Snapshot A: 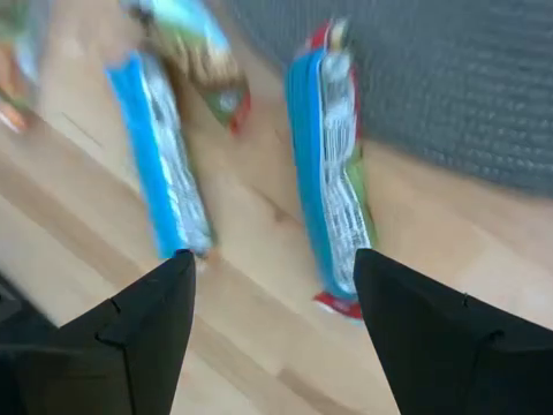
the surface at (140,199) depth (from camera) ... 226 mm
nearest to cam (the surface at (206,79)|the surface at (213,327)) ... The surface at (206,79)
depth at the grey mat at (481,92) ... 157 mm
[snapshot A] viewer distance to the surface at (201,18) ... 167 mm
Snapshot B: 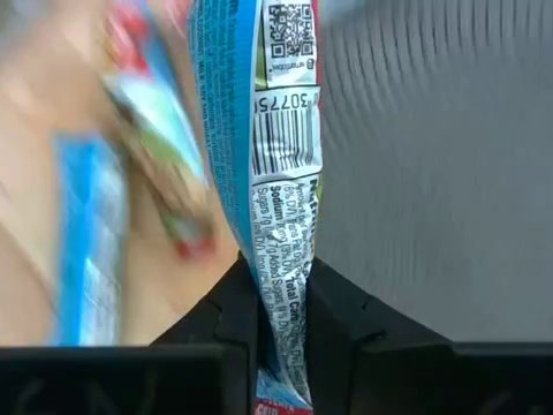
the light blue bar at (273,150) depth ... 75 mm
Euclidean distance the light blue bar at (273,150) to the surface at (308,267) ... 26 mm
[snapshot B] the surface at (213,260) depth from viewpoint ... 182 mm
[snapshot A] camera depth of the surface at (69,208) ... 248 mm
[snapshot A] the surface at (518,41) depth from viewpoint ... 148 mm
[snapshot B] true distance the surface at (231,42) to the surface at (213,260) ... 127 mm
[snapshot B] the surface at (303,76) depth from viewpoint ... 75 mm
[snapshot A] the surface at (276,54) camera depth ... 178 mm
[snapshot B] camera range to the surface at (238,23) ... 69 mm
